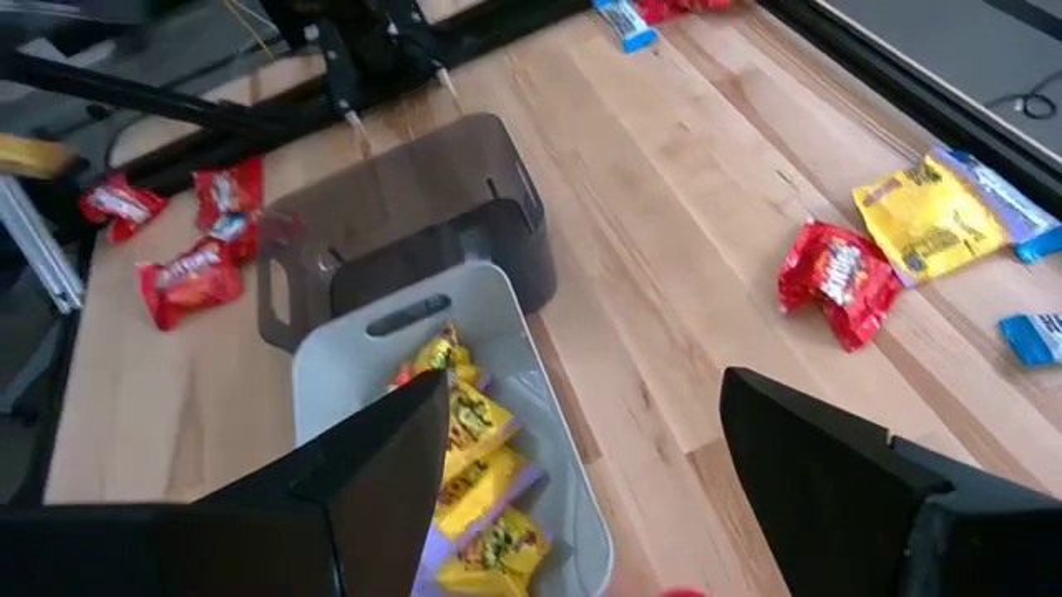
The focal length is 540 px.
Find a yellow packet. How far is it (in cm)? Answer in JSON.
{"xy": [935, 226], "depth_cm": 33.9}
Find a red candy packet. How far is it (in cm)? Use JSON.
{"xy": [838, 274], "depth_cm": 33.6}
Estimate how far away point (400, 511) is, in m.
0.08
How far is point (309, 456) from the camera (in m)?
0.07
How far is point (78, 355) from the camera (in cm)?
48.2
